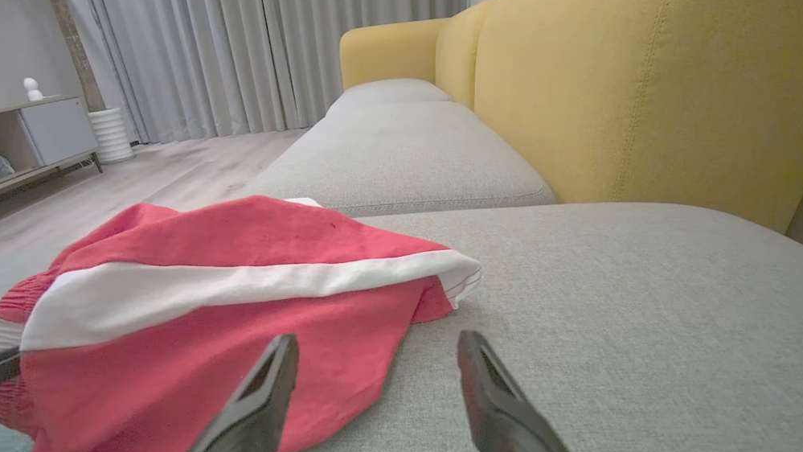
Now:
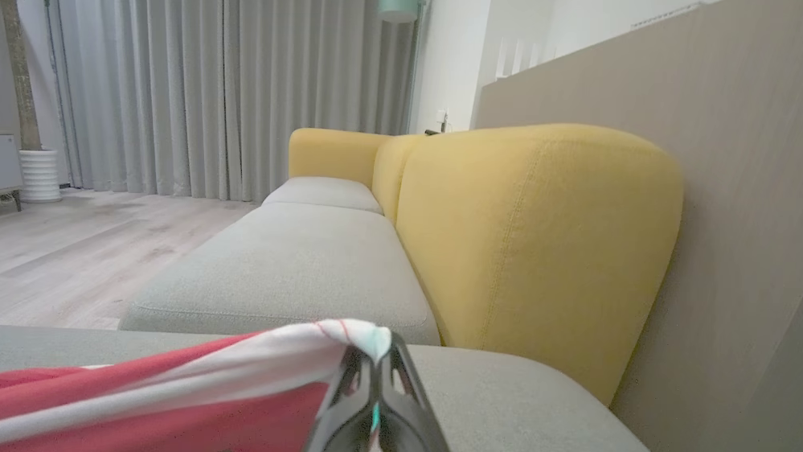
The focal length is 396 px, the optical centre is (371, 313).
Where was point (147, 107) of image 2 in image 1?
[192, 44]
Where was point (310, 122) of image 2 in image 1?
[358, 26]
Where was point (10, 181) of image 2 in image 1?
[87, 144]
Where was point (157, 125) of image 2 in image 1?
[205, 62]
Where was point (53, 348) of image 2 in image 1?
hidden
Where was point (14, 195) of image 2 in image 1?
[93, 158]
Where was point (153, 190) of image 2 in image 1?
[213, 132]
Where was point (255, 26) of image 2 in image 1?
out of view
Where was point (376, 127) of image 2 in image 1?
[431, 16]
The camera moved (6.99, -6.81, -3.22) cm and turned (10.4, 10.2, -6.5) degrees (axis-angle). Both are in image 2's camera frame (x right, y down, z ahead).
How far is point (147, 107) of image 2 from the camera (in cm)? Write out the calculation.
Match in image 1: (192, 44)
Lens distortion: small
Without the rotation = (192, 44) rotated by (-10.4, -10.2, 6.5) degrees = (153, 99)
Disparity in y = 99 − 107 = -8 px, too small to triangulate
Estimated depth ≈ 333.0 cm
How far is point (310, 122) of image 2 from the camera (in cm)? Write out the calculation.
Match in image 1: (358, 26)
Lens distortion: small
Without the rotation = (358, 26) rotated by (-10.4, -10.2, 6.5) degrees = (318, 117)
Disparity in x = 318 − 310 = 8 px, too small to triangulate
Estimated depth ≈ 347.8 cm
